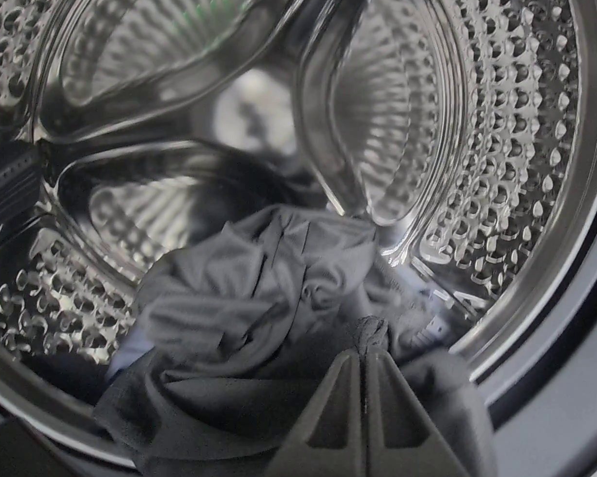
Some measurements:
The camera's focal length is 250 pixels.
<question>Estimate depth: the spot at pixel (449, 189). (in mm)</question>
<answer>About 271 mm.</answer>
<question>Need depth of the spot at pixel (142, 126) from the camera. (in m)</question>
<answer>About 0.215 m.</answer>
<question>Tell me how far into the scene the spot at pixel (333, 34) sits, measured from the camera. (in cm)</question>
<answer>About 19.3 cm.</answer>
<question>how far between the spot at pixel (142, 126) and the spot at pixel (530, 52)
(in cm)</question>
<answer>About 36.0 cm.</answer>
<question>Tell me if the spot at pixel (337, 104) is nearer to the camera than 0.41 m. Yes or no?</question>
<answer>Yes.</answer>
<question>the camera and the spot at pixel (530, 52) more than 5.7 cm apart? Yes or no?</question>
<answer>Yes.</answer>
